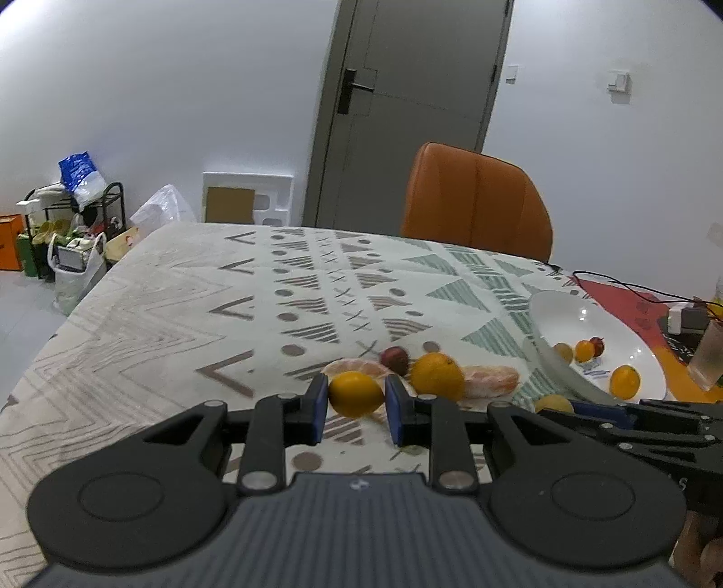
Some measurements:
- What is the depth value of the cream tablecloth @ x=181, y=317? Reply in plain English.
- About 27.3 centimetres from the camera.
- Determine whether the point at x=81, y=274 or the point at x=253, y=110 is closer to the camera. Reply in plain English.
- The point at x=81, y=274 is nearer.
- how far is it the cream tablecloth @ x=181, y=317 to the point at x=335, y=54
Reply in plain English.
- Estimated: 153.5 centimetres.
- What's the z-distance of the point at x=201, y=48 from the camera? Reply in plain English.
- Around 110.9 centimetres.
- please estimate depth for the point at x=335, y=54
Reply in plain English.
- That's 126.4 centimetres.
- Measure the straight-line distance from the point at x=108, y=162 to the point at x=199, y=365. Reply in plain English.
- My estimate is 176.5 centimetres.
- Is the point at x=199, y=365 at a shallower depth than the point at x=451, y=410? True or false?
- false
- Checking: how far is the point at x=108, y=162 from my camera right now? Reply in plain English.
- 127.6 centimetres, roughly.
